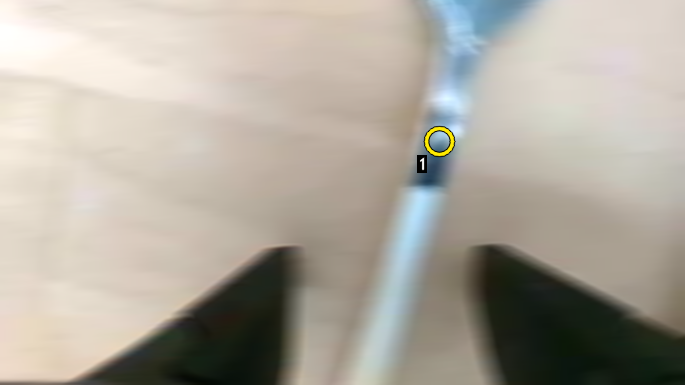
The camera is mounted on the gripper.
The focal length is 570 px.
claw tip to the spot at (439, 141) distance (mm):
26
